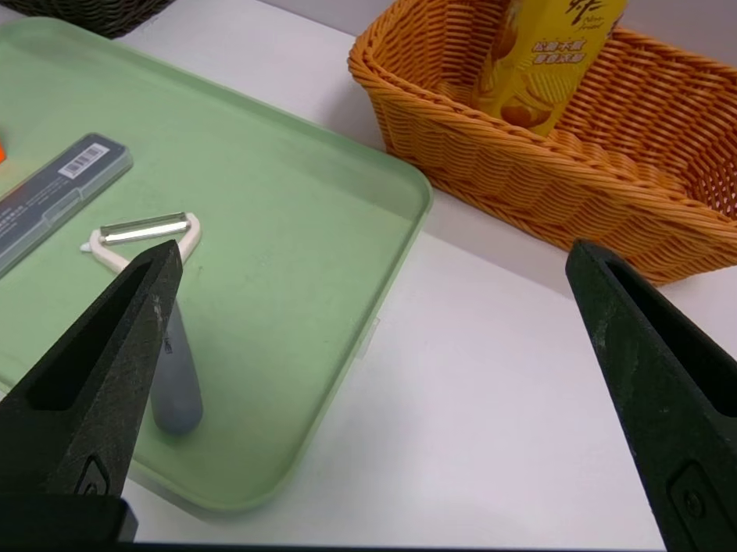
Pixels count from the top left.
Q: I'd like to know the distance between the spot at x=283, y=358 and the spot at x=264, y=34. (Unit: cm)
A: about 34.5 cm
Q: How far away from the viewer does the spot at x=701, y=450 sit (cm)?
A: about 7.6 cm
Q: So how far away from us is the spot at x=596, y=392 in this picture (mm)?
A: about 306 mm
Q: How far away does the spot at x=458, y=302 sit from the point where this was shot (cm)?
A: about 32.6 cm
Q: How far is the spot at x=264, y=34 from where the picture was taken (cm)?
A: about 47.7 cm
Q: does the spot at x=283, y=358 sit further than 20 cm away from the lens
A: yes
